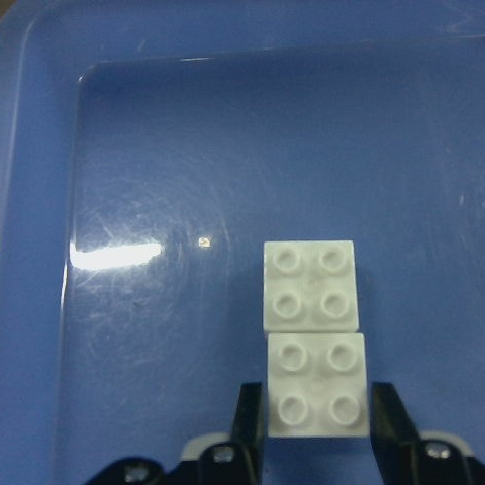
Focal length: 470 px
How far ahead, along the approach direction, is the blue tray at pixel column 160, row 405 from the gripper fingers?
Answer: 9 millimeters
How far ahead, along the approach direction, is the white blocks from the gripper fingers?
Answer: 5 millimeters
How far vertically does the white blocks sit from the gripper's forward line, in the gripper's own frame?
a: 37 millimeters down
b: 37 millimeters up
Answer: b
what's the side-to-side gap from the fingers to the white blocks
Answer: 2 millimeters left
